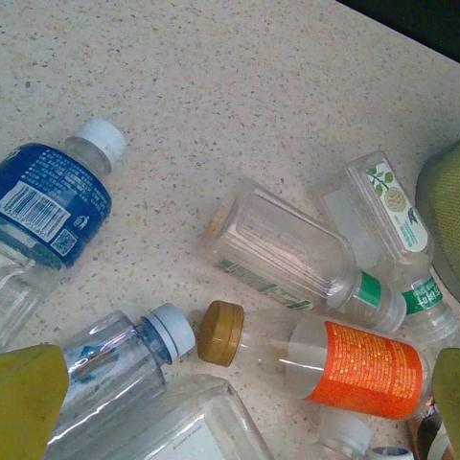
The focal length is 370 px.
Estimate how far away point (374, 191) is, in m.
0.295
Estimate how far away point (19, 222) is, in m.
0.183
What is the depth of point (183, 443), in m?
0.190
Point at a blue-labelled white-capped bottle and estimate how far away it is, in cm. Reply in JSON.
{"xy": [29, 220], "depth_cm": 18.5}
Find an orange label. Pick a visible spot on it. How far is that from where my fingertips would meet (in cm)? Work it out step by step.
Where the fingertips would meet: pixel (248, 366), depth ≈ 9.3 cm
Orange label: pixel (372, 376), depth ≈ 24.0 cm
Ahead = object depth - fingertip depth = 24.0 - 9.3 = 14.7 cm
Right of the fingertips ≈ 8.2 cm
Down from the fingertips ≈ 6.1 cm
Total distance = √(ahead² + right² + down²) = √(14.7² + 8.2² + 6.1²) = 17.9 cm
